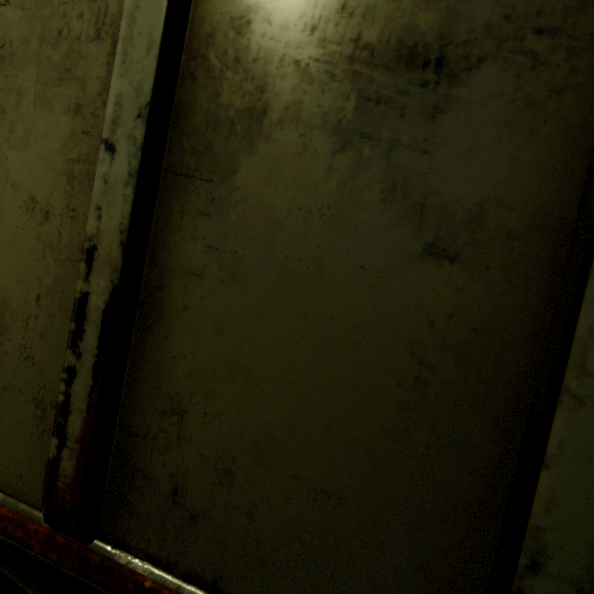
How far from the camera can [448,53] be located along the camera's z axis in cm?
68

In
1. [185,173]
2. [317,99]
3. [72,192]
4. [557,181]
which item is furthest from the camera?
[72,192]

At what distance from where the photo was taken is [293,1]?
76 centimetres

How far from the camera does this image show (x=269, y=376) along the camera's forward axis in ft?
2.54

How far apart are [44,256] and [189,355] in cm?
60

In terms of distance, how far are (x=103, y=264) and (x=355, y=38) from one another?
33.8 inches

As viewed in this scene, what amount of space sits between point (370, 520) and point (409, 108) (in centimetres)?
98

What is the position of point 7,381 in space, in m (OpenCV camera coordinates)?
(-0.96, 0.28, 0.98)

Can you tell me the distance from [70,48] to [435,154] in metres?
1.15

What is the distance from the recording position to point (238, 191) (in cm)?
80

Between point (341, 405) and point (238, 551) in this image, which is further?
point (238, 551)

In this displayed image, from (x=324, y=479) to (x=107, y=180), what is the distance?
0.96 meters

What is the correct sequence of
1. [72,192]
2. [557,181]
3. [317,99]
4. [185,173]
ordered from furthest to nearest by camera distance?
[72,192] > [185,173] > [317,99] > [557,181]

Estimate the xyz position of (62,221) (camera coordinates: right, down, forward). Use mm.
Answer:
(-736, -238, 933)

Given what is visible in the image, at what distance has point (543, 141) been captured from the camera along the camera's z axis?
0.63 meters

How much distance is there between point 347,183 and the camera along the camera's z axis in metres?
0.73

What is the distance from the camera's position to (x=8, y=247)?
985 mm

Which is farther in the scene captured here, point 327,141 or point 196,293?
point 196,293

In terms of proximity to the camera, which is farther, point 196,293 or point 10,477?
point 10,477

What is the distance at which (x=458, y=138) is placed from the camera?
67cm

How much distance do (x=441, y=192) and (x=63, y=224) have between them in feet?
3.58

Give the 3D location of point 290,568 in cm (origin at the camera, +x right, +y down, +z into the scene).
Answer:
(-2, 69, 76)

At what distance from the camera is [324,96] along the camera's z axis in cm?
74
